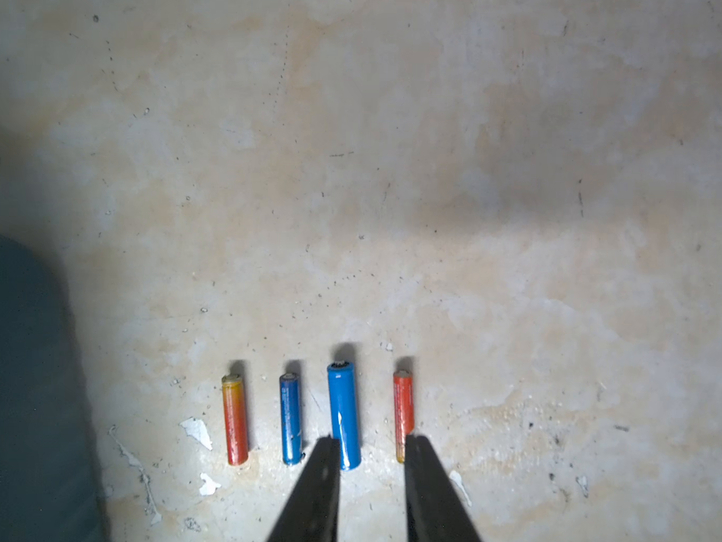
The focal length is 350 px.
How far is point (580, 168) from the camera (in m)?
0.180
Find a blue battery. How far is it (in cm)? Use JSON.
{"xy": [340, 371], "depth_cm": 17.7}
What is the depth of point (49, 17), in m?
0.186
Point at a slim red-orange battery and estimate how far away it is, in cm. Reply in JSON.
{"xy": [235, 414], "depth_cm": 18.3}
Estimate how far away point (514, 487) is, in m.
0.189
